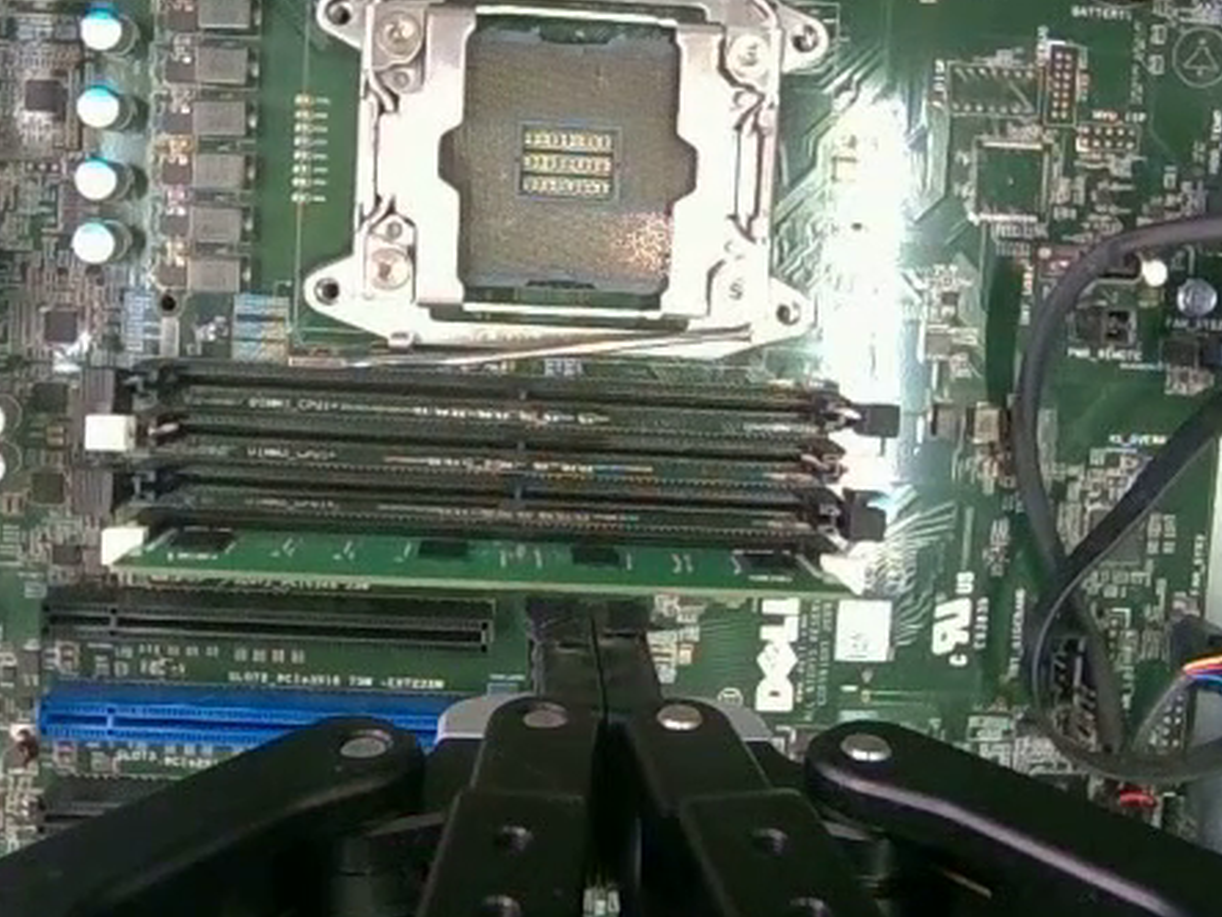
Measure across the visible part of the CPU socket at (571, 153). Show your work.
Actual size: about 8.2 cm
Opposite edges: (358, 146), (771, 161)
Size in the image = sqrt((771 - 358)^2 + (161 - 146)^2) = 413 px
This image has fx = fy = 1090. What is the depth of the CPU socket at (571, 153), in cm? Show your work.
Depth = focal length * actual size / size in the image = 1090 * 8.2 / 413 = 21.6 cm
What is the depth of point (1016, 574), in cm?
22.9
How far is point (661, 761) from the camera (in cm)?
10.1
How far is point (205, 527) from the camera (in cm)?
21.9
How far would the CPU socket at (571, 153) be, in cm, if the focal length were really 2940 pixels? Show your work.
Depth = focal length * actual size / size in the image = 2940 * 8.2 / 413 = 58.4 cm
